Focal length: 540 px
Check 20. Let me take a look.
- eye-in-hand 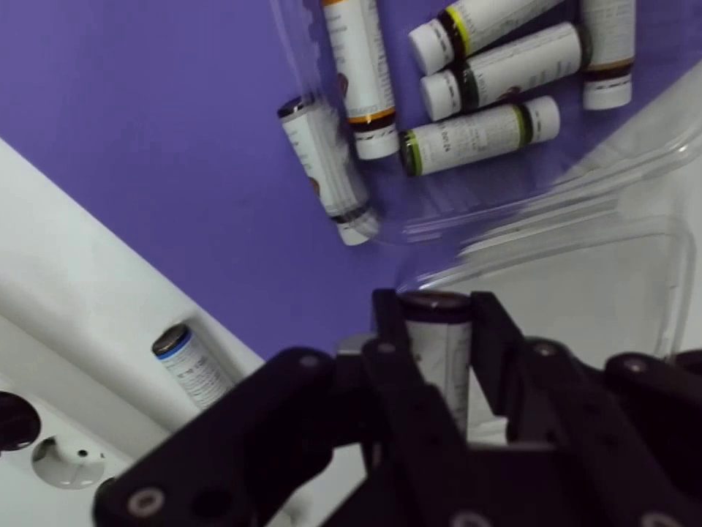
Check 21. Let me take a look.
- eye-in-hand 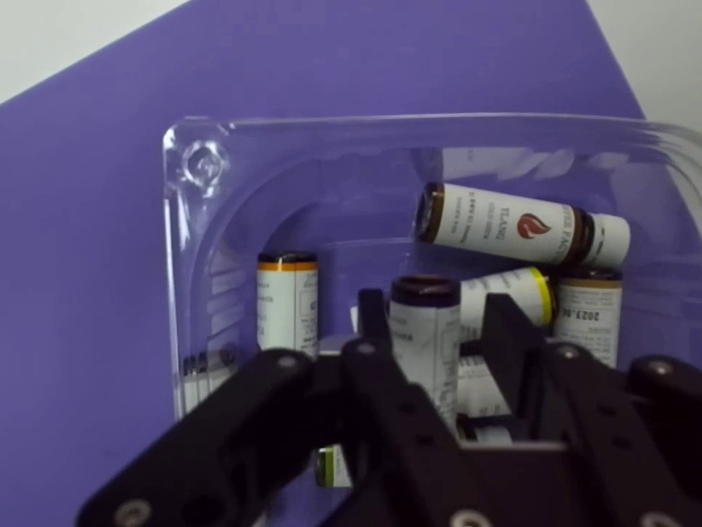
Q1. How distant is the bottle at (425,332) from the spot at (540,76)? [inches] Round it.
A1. roughly 5 inches

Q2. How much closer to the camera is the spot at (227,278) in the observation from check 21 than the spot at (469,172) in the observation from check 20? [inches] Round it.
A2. 3 inches

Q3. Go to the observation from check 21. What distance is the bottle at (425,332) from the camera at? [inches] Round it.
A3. roughly 7 inches

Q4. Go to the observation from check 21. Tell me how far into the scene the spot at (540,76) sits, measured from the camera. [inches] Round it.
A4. roughly 9 inches

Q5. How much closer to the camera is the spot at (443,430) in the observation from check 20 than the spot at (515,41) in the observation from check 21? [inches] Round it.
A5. 5 inches

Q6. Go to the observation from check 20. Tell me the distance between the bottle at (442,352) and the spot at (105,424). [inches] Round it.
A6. roughly 9 inches

